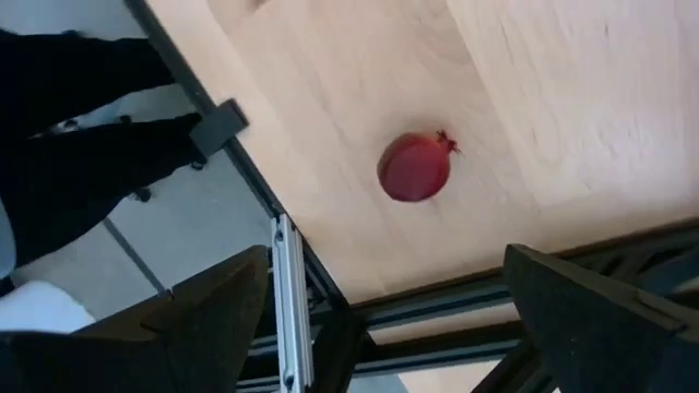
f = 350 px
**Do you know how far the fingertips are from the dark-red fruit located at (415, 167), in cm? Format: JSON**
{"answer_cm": 11.6}

